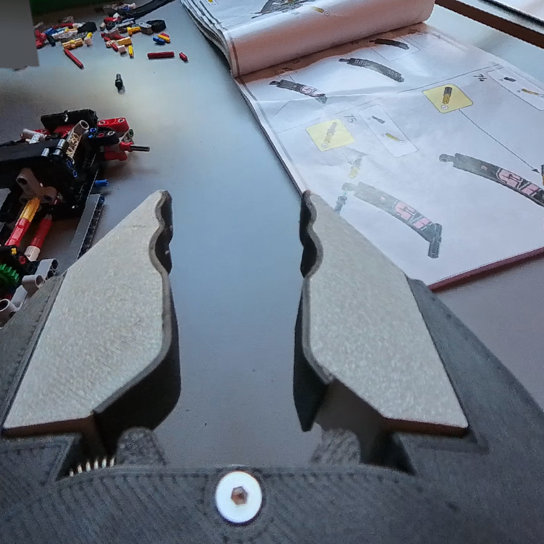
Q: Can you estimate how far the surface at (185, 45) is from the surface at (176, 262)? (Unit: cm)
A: Best guess: 30.9cm.
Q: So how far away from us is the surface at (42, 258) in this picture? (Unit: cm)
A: It's roughly 23.6cm from the lens.
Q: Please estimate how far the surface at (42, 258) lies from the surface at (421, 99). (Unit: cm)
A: Somewhere around 28.9cm.
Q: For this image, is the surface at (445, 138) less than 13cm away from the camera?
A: No.
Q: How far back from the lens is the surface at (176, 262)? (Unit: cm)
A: The camera is 22.5cm from the surface at (176, 262).
